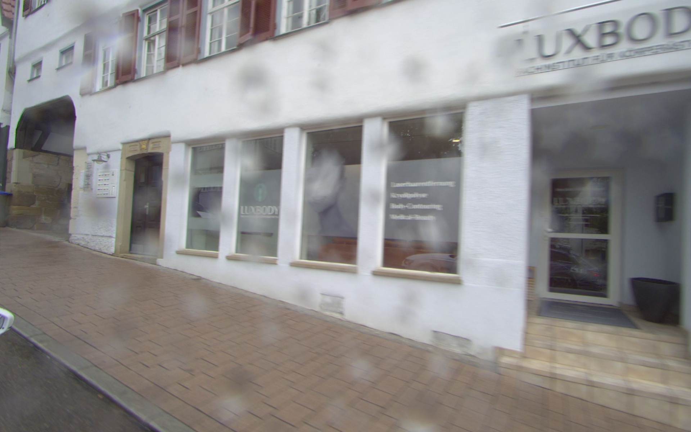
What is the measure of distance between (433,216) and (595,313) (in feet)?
8.29

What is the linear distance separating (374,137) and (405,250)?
1609mm

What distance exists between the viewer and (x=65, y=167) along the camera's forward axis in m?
12.2

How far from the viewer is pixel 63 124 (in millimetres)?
12014

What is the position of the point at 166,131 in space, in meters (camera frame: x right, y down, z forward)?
(-3.67, -1.83, 7.21)

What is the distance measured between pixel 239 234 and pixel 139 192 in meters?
3.39

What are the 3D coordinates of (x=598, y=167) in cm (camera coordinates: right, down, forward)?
(374, -83, 529)

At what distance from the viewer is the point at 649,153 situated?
500cm

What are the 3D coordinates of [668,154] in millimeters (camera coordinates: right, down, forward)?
(4423, -944, 4893)

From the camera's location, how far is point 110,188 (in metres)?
8.26

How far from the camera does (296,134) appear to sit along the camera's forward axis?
5.58m

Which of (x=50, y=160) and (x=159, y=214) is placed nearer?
(x=159, y=214)

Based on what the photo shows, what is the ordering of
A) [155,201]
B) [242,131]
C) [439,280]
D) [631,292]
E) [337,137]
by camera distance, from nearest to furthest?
[439,280] → [631,292] → [242,131] → [337,137] → [155,201]

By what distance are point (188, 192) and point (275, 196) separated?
229cm

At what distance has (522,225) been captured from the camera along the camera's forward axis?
3944 millimetres

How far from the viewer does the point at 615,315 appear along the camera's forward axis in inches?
184

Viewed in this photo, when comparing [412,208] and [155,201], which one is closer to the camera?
[412,208]

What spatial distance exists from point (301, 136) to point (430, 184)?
2.23 m

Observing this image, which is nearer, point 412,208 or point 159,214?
point 412,208

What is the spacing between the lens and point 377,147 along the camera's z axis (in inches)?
193

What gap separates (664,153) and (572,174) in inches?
43.3

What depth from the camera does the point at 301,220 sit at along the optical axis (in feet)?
18.4

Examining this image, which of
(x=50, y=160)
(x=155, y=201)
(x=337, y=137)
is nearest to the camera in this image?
(x=337, y=137)
